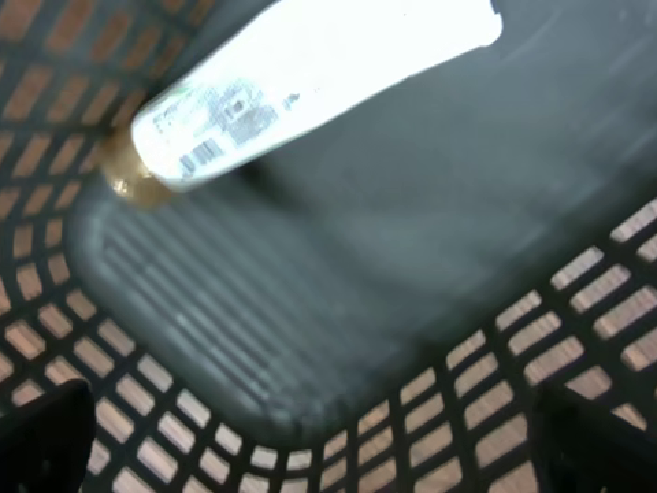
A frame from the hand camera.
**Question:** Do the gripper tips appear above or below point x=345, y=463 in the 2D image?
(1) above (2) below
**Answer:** (1) above

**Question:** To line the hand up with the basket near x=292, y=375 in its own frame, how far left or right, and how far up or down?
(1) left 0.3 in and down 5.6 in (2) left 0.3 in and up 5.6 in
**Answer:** (1) left 0.3 in and down 5.6 in

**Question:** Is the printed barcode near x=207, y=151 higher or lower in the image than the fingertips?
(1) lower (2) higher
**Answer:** (2) higher

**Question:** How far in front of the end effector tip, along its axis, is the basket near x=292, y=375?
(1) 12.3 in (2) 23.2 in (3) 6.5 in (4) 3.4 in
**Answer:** (3) 6.5 in

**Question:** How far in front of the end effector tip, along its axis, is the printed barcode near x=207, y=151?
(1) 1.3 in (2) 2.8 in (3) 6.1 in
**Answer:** (3) 6.1 in

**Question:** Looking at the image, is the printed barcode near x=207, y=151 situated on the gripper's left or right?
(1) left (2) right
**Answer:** (1) left

